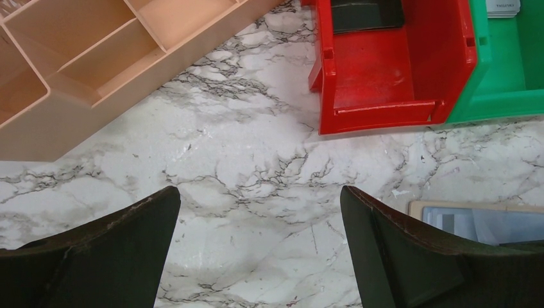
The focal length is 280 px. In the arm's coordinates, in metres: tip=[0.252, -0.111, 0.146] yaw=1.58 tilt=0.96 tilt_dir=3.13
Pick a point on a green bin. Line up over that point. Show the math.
Green bin: at (518, 59)
Spot straight below the gripper: (262, 187)
Gap right in the image ≈ 0.274 m
Gap up in the image ≈ 0.133 m
Image right, in the arm's axes = (cos(yaw), sin(yaw)) = (cos(1.58), sin(1.58)) = (-0.009, 1.000)
Image up, in the arm's axes = (-sin(yaw), cos(yaw)) = (-1.000, -0.009)
Move = gap right * image right + gap up * image up = 0.274 * (-0.009, 1.000) + 0.133 * (-1.000, -0.009) = (-0.135, 0.273) m
Goal = tip + move = (0.252, -0.111) + (-0.135, 0.273) = (0.117, 0.162) m
Distance to move = sqrt((-0.135)^2 + 0.273^2) = 0.305 m
Lined up before moving (within 0.02 m)? 0.305 >= 0.02, so no
